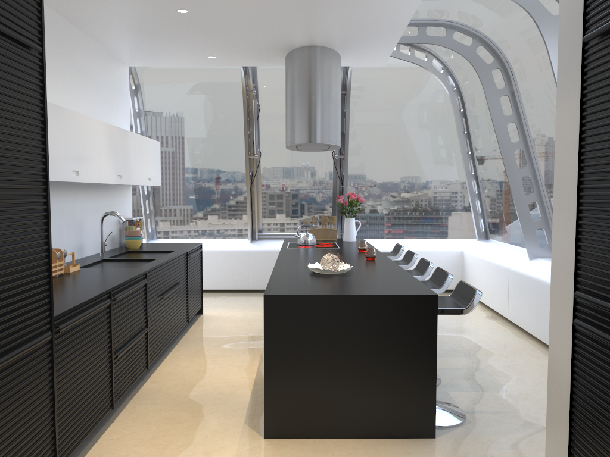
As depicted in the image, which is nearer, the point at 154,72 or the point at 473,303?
the point at 473,303

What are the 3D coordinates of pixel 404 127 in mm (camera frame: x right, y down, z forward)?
(1404, -1438, 7481)

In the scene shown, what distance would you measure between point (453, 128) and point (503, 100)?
4.88 feet

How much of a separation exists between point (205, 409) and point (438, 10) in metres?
4.27

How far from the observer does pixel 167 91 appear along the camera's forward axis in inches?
286

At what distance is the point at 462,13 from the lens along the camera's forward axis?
5.25 meters

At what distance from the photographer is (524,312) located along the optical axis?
536 centimetres

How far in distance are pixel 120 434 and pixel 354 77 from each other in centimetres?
546

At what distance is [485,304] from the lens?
6.57 metres

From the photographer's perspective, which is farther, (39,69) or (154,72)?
(154,72)

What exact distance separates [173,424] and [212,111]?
16.5 feet

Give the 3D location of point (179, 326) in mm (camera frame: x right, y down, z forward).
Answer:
(-1217, 952, 5103)

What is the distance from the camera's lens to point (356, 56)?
18.6 feet

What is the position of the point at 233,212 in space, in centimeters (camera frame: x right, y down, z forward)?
(-107, -25, 791)

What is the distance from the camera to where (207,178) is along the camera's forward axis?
773cm

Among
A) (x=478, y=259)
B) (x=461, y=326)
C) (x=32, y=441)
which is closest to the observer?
(x=32, y=441)

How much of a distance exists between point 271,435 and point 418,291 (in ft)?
3.96

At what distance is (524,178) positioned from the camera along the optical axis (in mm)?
6047

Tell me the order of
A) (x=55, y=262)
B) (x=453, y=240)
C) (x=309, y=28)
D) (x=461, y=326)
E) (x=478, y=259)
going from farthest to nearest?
(x=453, y=240)
(x=478, y=259)
(x=461, y=326)
(x=309, y=28)
(x=55, y=262)

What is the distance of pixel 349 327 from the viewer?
306 cm

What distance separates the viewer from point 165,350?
485 cm

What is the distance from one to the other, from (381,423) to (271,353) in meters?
0.77

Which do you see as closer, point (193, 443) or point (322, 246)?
point (193, 443)
